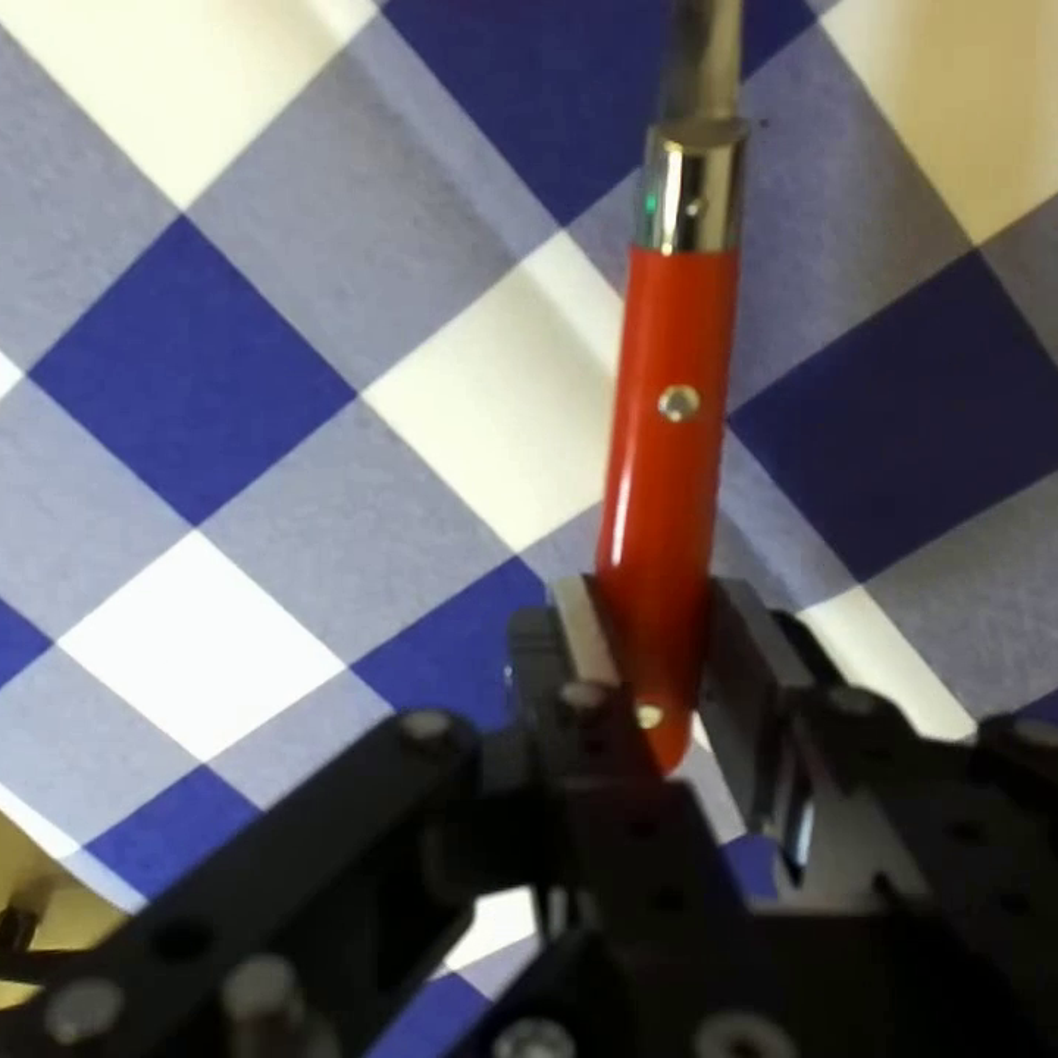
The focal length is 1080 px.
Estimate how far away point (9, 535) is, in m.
0.212
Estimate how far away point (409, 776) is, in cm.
11.1
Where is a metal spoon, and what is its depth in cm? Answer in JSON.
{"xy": [678, 353], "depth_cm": 14.3}
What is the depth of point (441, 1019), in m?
0.277
